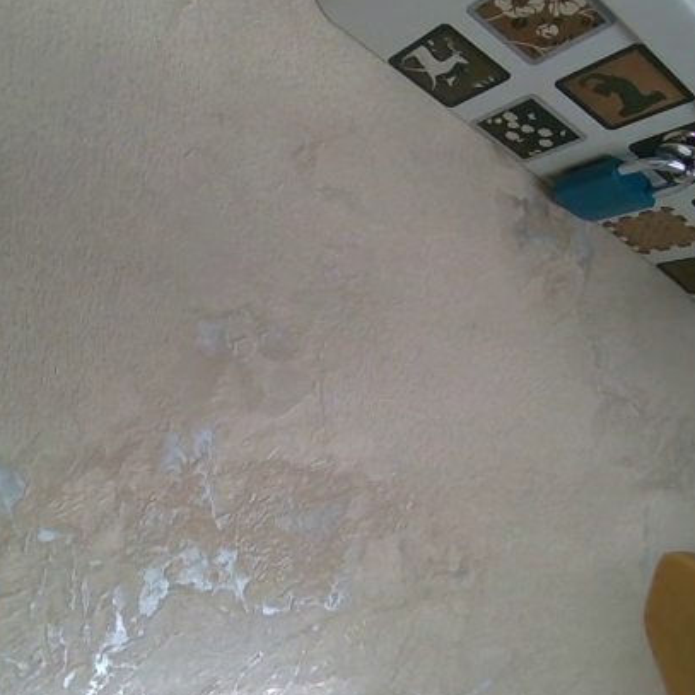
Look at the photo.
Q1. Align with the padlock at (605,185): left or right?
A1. right

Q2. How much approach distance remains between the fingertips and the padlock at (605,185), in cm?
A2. 15.7 cm

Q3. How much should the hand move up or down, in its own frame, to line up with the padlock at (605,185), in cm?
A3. up 2.2 cm

